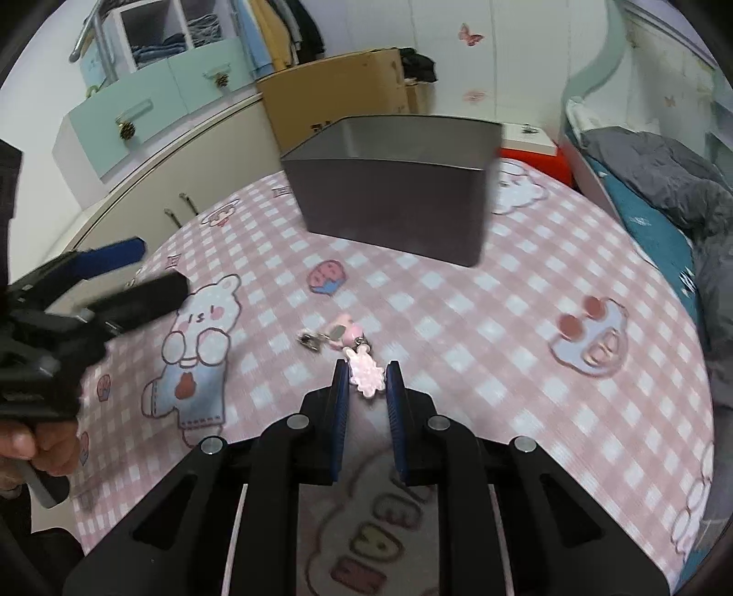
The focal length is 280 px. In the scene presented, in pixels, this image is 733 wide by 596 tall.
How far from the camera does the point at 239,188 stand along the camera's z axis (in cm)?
83.5

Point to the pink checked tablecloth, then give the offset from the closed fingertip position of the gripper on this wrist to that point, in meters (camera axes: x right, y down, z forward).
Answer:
(526,298), offset (0.094, -0.037, 0.018)

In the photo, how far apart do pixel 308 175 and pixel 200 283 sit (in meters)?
0.13

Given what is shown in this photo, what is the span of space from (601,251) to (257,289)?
0.26 metres

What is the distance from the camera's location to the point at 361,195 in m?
0.17

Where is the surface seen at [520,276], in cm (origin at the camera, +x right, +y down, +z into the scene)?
(9.7, -1.4, 15.8)

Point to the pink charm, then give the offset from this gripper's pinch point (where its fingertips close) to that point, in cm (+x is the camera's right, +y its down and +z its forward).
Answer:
(365,374), offset (-0.1, 0.0, 0.4)

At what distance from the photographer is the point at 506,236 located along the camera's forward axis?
0.18 m

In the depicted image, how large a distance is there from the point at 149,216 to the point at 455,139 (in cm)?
72.3

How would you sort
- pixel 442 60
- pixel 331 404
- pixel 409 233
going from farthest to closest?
pixel 442 60 → pixel 409 233 → pixel 331 404

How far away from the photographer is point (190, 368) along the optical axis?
0.532 feet

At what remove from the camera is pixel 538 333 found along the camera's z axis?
13.3 cm

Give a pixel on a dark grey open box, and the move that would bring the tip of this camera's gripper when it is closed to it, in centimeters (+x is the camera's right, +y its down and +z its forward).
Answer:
[398,183], offset (1.7, -10.1, 1.9)

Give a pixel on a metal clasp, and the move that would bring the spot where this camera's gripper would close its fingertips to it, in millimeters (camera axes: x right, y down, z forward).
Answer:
(309, 341), offset (-33, -12, 29)

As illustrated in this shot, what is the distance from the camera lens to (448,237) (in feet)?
0.53

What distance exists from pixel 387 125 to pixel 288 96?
810 mm

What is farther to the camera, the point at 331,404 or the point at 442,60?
the point at 442,60

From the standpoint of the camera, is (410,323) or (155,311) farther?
(410,323)

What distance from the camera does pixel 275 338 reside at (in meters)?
0.17

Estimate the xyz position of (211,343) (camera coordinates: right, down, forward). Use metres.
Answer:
(-0.105, 0.031, 0.172)

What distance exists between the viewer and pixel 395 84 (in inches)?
30.49
